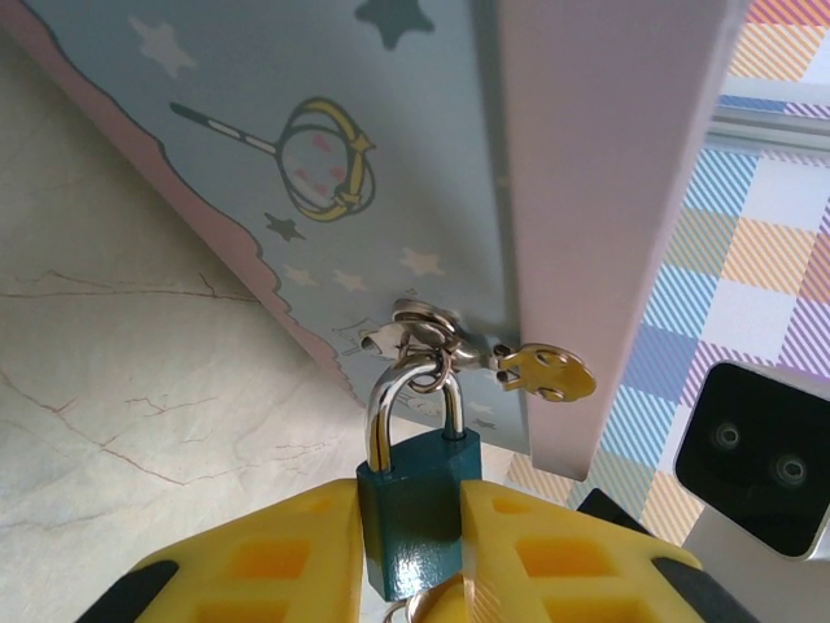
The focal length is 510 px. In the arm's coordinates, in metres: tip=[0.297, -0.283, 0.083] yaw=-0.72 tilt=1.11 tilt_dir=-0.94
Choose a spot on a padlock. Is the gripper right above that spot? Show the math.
Padlock: pixel (418, 519)
Spot straight below the gripper: (411, 506)
Offset right in the image ≈ -0.003 m
Offset up in the image ≈ 0.002 m
Image right, in the arm's axes = (cos(yaw), sin(yaw)) = (cos(-0.72), sin(-0.72)) = (0.752, -0.659)
Image up, in the arm's axes = (-sin(yaw), cos(yaw)) = (0.659, 0.752)
Move = offset right · image right + offset up · image up = -0.003 · (0.752, -0.659) + 0.002 · (0.659, 0.752) = (-0.001, 0.003) m
Target = tip + move = (0.297, -0.283) + (-0.001, 0.003) = (0.296, -0.280) m
Length of the move = √((-0.001)² + 0.003²) = 0.003 m
Lined up (within 0.02 m)? 0.003 < 0.02, so yes
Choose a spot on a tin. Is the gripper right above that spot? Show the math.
Tin: pixel (324, 104)
Spot straight below the gripper: (411, 506)
Offset right in the image ≈ 0.000 m
Offset up in the image ≈ 0.069 m
Image right, in the arm's axes = (cos(yaw), sin(yaw)) = (cos(-0.72), sin(-0.72)) = (0.752, -0.659)
Image up, in the arm's axes = (-sin(yaw), cos(yaw)) = (0.659, 0.752)
Move = offset right · image right + offset up · image up = 0.000 · (0.752, -0.659) + 0.069 · (0.659, 0.752) = (0.045, 0.052) m
Target = tip + move = (0.297, -0.283) + (0.045, 0.052) = (0.342, -0.231) m
Length of the move = √(0.045² + 0.052²) = 0.069 m
Lined up (within 0.02 m)? 0.069 ≥ 0.02, so no
